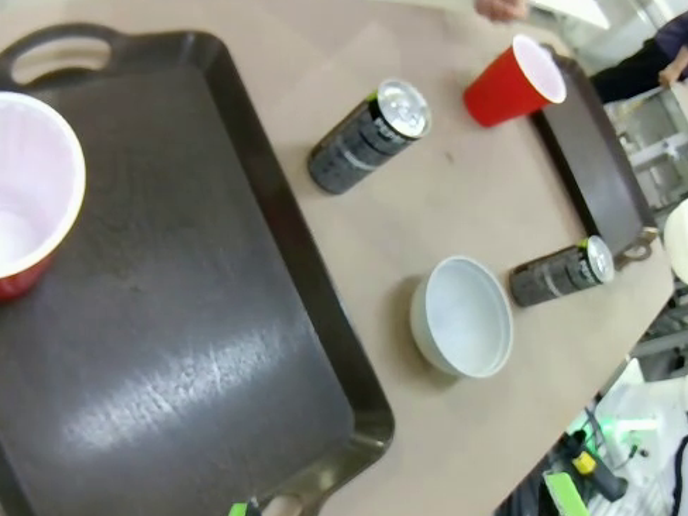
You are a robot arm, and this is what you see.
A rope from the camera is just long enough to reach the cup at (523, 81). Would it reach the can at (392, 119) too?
yes
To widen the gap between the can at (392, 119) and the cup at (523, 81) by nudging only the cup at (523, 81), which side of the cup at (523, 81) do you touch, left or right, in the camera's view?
left
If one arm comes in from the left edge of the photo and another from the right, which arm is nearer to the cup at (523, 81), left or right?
right
